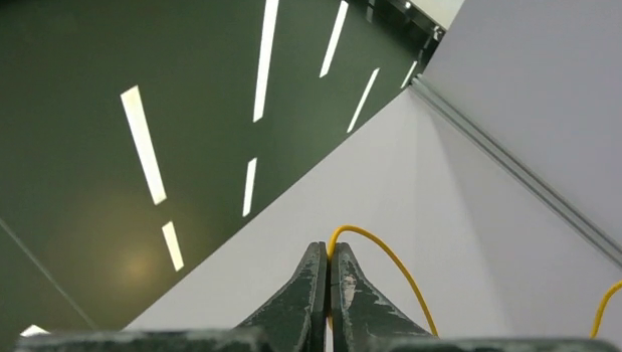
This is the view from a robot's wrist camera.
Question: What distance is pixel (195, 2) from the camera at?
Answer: Around 246.5 cm.

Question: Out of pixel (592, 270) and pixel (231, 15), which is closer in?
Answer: Pixel (592, 270) sits closer.

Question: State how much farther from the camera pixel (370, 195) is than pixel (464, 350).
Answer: Roughly 87.2 cm farther from the camera.

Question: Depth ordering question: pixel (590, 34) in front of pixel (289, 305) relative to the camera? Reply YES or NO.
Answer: NO

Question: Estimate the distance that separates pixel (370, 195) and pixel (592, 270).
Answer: Roughly 50.1 cm.

